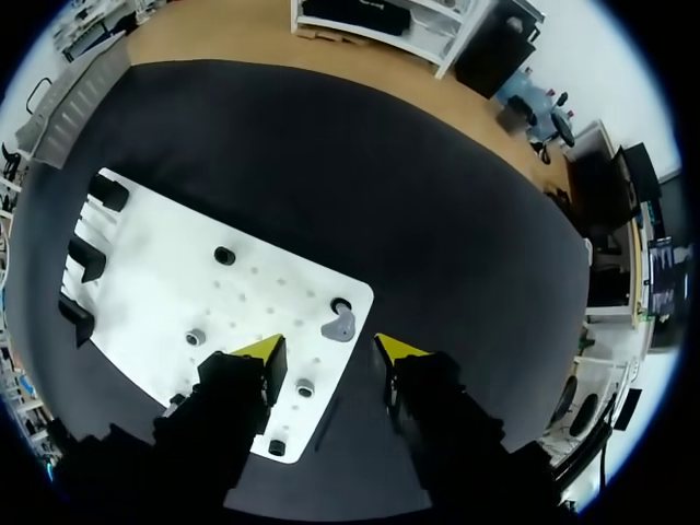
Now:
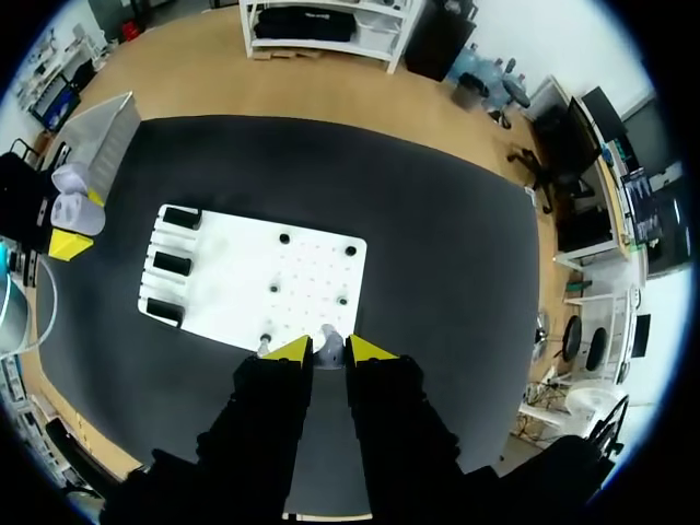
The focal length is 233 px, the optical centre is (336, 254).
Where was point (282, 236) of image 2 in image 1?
[221, 251]
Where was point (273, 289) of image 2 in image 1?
[192, 338]
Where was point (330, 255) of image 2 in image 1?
[302, 302]
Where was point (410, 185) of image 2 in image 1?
[464, 203]
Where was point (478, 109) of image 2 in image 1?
[521, 137]
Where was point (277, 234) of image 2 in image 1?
[214, 245]
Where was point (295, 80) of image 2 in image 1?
[336, 63]
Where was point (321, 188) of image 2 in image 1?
[314, 175]
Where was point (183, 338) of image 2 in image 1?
[96, 353]
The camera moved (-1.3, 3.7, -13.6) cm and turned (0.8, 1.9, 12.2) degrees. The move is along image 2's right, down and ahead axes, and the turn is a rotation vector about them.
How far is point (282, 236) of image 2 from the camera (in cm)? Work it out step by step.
Same point in image 1: (221, 251)
Lens distortion: too large to triangulate
Depth by eye ~ 26.8 cm
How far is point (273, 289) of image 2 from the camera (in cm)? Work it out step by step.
Same point in image 1: (192, 338)
Lens distortion: too large to triangulate
Depth by eye ~ 25.9 cm
